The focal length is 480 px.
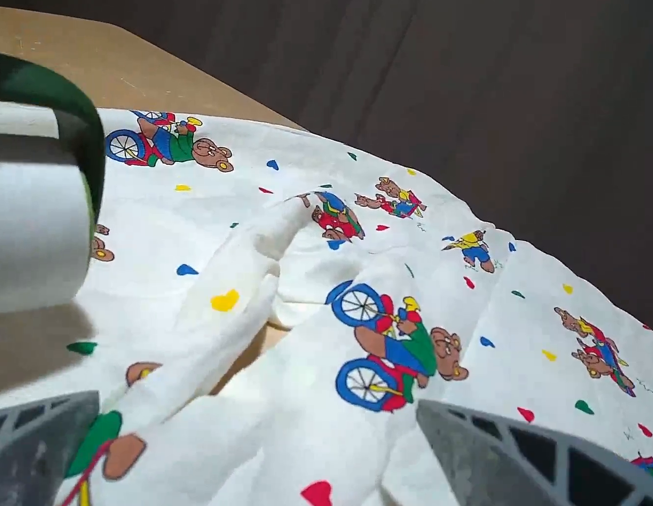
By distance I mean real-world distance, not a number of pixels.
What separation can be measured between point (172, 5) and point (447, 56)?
35.21 inches

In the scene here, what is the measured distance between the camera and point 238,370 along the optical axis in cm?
15.1

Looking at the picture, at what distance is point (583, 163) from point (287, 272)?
2.897ft

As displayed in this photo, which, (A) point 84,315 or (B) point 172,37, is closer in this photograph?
(A) point 84,315

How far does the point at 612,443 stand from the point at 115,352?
0.655 feet

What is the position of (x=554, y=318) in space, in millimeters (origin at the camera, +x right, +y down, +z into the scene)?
(141, 40, 298)

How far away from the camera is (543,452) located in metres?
0.081

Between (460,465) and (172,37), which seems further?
(172,37)

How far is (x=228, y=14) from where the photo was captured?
1286 mm

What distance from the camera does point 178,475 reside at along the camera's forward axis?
0.104 metres

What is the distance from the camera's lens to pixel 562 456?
0.077 m

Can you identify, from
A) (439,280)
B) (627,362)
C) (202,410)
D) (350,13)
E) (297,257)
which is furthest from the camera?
(350,13)

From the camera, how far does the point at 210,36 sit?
133.4 cm

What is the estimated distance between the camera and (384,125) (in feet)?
3.625

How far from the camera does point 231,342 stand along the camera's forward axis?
0.143 meters

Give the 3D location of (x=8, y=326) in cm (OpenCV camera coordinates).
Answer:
(-9.0, 2.1, 12.2)

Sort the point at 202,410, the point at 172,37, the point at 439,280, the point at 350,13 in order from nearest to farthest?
the point at 202,410, the point at 439,280, the point at 350,13, the point at 172,37

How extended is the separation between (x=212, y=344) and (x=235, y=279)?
0.035 m

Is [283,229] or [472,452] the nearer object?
[472,452]

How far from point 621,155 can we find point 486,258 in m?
0.727

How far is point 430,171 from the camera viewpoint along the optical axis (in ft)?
3.504

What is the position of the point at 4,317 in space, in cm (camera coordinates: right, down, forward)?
(-9.3, 1.9, 12.5)

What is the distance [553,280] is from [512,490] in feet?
0.988
